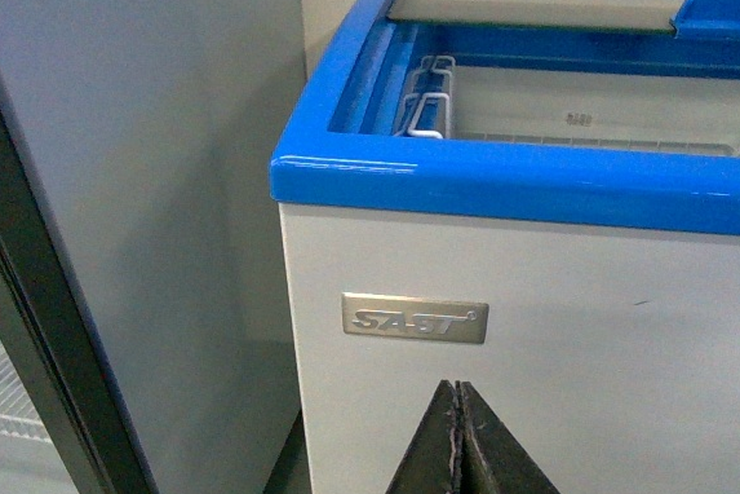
lateral delta fingertips to the SAST badge at (x=416, y=317)
Report lengths in millimetres. Tell me briefly.
Answer: Maybe 3 millimeters left.
camera to the SAST badge at (x=416, y=317) distance pls
Report lengths in millimetres. Tell me briefly.
Answer: Close to 263 millimeters.
